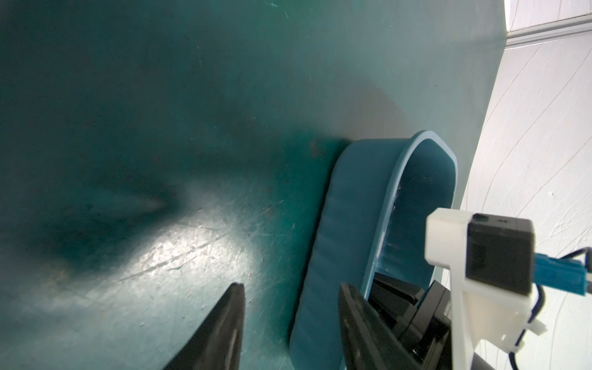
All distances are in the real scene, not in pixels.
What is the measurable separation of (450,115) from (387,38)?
0.845 feet

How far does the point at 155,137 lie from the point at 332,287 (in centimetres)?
14.6

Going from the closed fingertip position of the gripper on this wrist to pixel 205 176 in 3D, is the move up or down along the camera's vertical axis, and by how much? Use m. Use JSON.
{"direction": "up", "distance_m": 0.053}

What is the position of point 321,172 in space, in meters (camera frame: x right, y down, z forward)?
(0.024, -0.006, 0.179)

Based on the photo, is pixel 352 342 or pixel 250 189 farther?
pixel 250 189

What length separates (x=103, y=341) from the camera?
101 mm

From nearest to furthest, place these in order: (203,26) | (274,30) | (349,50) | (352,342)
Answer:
(352,342)
(203,26)
(274,30)
(349,50)

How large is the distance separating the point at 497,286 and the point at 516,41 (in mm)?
787

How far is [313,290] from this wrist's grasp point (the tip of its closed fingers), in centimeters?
8.5

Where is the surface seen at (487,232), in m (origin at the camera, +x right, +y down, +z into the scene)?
(0.106, 0.027, 0.113)

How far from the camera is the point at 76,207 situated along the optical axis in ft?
0.283

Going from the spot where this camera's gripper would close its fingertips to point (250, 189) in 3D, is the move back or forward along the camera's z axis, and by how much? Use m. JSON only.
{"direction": "forward", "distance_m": 0.042}

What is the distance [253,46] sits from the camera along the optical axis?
12.1cm

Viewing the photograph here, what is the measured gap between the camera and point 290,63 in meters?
0.139

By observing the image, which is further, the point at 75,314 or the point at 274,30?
the point at 274,30

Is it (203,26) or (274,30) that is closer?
(203,26)

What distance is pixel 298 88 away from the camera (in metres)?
0.147

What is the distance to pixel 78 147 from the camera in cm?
8.3

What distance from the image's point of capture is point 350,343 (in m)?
0.081

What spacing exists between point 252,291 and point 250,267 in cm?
2.0

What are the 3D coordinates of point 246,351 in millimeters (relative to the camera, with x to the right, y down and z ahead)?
(-37, 126, 163)

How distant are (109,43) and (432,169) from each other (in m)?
0.272

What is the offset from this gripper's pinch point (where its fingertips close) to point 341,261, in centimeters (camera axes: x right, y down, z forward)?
(3.5, 0.6, 5.8)

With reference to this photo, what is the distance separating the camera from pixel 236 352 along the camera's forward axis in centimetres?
8.3

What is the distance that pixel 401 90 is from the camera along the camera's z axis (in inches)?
9.52

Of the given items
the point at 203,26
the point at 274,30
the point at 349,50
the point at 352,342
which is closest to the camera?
the point at 352,342

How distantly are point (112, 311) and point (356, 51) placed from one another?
0.760ft
